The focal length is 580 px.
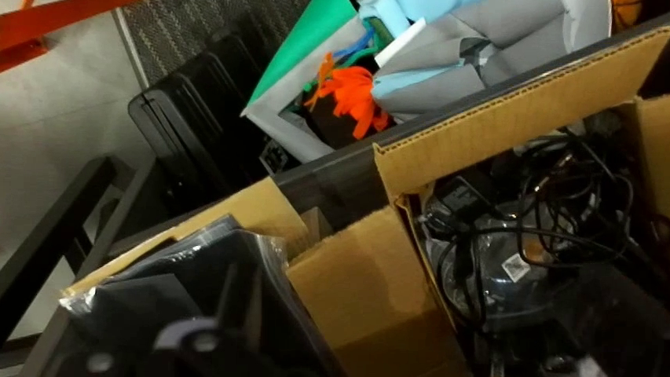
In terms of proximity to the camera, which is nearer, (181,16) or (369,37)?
(369,37)

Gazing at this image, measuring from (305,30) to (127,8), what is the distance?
2.072 feet

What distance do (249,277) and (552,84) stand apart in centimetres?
30.2

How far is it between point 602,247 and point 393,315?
19.1cm

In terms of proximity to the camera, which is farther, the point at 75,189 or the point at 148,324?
the point at 75,189

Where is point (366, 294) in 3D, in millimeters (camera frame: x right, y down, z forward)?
(28, 96, 516)

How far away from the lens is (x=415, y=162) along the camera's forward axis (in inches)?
16.65

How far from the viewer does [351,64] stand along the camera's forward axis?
0.806 m

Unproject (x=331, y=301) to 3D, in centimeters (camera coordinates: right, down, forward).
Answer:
(-0.4, 10.2, 51.4)

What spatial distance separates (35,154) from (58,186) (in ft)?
0.319

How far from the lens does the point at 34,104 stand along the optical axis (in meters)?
1.397

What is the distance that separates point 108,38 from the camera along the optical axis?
1.340 metres

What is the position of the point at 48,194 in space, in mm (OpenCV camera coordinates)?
(-752, 16, 1486)

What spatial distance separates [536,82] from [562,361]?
0.273m

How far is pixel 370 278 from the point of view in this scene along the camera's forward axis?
51.1 cm

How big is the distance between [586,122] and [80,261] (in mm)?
973

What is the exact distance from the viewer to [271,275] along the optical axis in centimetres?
49.9

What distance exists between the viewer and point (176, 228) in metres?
0.520

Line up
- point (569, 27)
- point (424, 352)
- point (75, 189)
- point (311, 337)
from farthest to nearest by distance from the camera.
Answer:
point (75, 189) → point (569, 27) → point (424, 352) → point (311, 337)

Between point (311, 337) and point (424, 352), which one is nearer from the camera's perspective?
point (311, 337)

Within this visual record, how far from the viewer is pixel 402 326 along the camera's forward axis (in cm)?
53.3

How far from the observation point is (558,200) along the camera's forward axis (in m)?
0.516

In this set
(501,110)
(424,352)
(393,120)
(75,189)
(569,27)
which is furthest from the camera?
(75,189)
